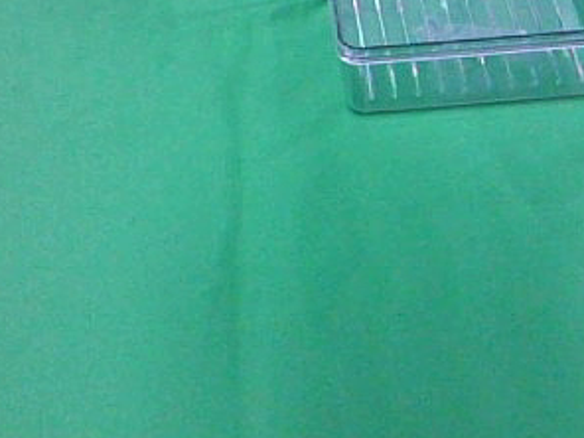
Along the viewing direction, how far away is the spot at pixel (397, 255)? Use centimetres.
Roughly 40.5 cm
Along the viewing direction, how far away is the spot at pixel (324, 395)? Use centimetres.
Roughly 37.7 cm
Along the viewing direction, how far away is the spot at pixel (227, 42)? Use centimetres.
Roughly 46.8 cm
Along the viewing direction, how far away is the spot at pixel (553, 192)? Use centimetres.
Roughly 41.9 cm
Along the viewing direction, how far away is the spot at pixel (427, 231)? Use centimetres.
Roughly 41.0 cm
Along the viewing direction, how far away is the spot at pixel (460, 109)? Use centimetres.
Roughly 44.3 cm
